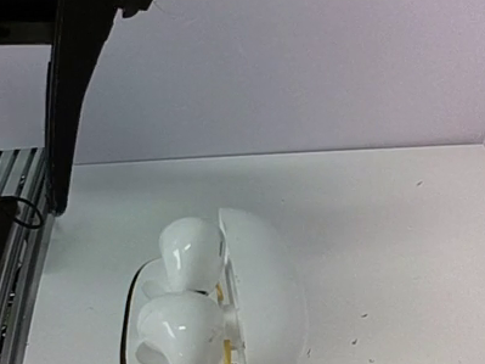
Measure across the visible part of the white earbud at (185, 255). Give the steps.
Real size ~ 1.4 cm
Edges: (162, 255), (224, 255)
Size in pixels = 224 - 162 = 62 px
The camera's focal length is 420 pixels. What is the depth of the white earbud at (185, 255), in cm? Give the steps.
Distance from the camera = focal length * real size / size in pixels = 420 * 1.4 / 62 = 9.5 cm
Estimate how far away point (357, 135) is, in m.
0.602
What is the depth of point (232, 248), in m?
0.091
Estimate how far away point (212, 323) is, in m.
0.079
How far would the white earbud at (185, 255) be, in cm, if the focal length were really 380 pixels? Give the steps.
Distance from the camera = focal length * real size / size in pixels = 380 * 1.4 / 62 = 8.6 cm
